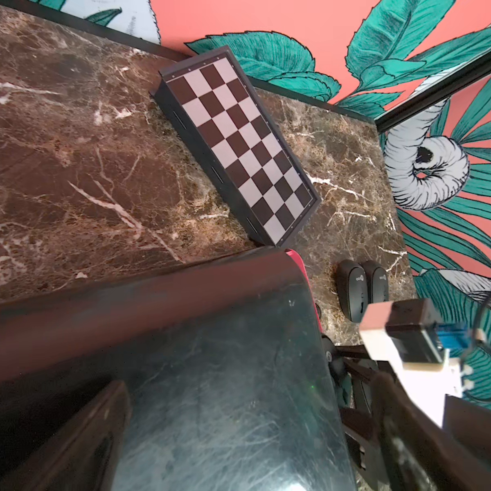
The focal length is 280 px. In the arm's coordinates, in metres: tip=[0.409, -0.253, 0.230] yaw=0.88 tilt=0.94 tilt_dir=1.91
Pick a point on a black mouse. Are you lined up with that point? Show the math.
Black mouse: pixel (351, 275)
Where the gripper would land, going straight down: (209, 381)
Offset right in the image: about 0.326 m
Offset up in the image: about 0.097 m
Image right, in the arm's axes = (cos(yaw), sin(yaw)) = (cos(0.88), sin(0.88)) = (0.637, 0.771)
Image up, in the arm's axes = (-sin(yaw), cos(yaw)) = (-0.771, 0.637)
Move = offset right * image right + offset up * image up = 0.326 * (0.637, 0.771) + 0.097 * (-0.771, 0.637) = (0.133, 0.313) m
Goal = tip + move = (0.409, -0.253) + (0.133, 0.313) = (0.542, 0.060) m
Distance to move = sqrt(0.133^2 + 0.313^2) = 0.340 m
Lined up (within 0.02 m)? 0.340 >= 0.02, so no
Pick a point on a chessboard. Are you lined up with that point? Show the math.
Chessboard: pixel (206, 97)
Where the gripper would land, going straight down: (209, 381)
Offset right in the image: about 0.057 m
Offset up in the image: about 0.273 m
Image right, in the arm's axes = (cos(yaw), sin(yaw)) = (cos(0.88), sin(0.88)) = (0.637, 0.771)
Image up, in the arm's axes = (-sin(yaw), cos(yaw)) = (-0.771, 0.637)
Move = offset right * image right + offset up * image up = 0.057 * (0.637, 0.771) + 0.273 * (-0.771, 0.637) = (-0.174, 0.218) m
Goal = tip + move = (0.409, -0.253) + (-0.174, 0.218) = (0.235, -0.035) m
Distance to move = sqrt((-0.174)^2 + 0.218^2) = 0.279 m
Lined up (within 0.02 m)? 0.279 >= 0.02, so no
